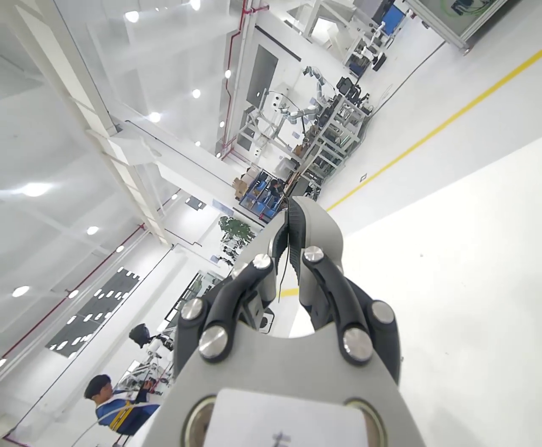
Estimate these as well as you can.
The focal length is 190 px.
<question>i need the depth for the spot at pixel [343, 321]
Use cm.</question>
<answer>6.3 cm</answer>
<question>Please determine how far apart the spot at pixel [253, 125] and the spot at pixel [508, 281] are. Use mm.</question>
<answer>4689 mm</answer>
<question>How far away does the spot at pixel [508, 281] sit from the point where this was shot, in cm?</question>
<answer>27.1 cm</answer>
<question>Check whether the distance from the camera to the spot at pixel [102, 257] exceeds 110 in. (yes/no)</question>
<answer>yes</answer>
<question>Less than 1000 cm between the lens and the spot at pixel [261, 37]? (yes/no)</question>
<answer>yes</answer>
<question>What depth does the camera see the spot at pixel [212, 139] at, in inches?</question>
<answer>266.3 in</answer>
